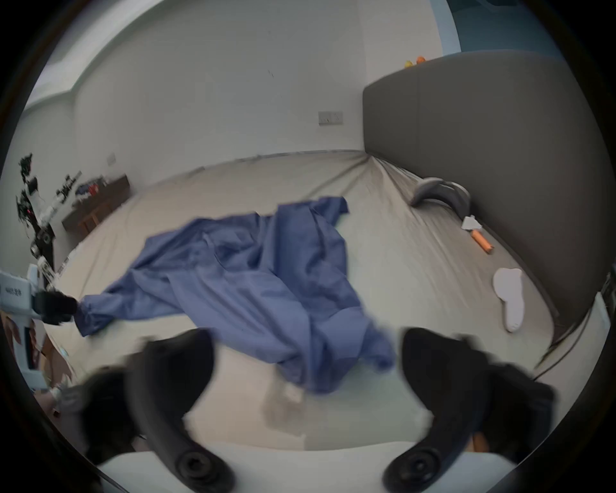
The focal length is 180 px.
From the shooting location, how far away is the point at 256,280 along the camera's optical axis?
0.214 meters

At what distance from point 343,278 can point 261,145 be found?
1.323 metres

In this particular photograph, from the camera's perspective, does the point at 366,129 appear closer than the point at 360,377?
No

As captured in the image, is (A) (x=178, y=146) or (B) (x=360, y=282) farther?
(A) (x=178, y=146)

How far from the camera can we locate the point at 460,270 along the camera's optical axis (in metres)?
0.251

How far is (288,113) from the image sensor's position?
1.072 m

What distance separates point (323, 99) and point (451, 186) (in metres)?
1.138

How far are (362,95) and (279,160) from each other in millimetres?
811

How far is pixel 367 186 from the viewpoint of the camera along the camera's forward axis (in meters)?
0.567

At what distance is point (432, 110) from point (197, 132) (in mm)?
1508

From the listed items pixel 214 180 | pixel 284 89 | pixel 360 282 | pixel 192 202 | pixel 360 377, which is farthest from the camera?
pixel 284 89

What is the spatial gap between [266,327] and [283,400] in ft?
0.275

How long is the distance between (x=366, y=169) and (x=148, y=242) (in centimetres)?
86.5

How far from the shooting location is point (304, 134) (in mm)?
1176

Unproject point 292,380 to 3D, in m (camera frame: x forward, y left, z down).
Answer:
(0.160, 0.017, 0.143)

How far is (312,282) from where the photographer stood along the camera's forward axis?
0.234 m

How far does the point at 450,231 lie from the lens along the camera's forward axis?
339 millimetres

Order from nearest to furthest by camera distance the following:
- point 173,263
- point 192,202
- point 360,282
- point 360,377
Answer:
point 360,377 < point 360,282 < point 173,263 < point 192,202

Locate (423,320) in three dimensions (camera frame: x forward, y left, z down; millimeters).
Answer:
(198, -153, 97)

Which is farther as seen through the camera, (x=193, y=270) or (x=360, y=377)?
(x=193, y=270)

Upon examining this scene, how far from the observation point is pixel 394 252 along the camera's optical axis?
0.996 ft

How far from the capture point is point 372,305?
230 mm

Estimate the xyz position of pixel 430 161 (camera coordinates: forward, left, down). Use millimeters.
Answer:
(512, -438, -306)
